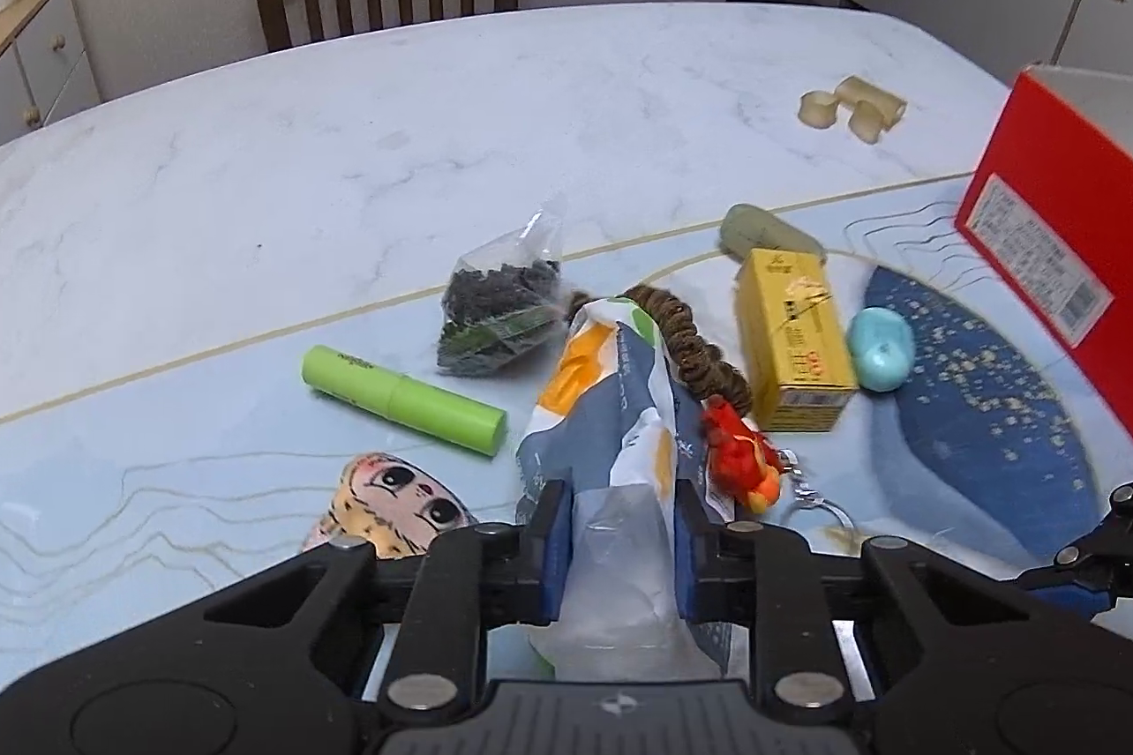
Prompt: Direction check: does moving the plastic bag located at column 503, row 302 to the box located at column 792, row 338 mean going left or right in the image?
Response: Right.

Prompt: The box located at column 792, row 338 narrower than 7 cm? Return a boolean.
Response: True

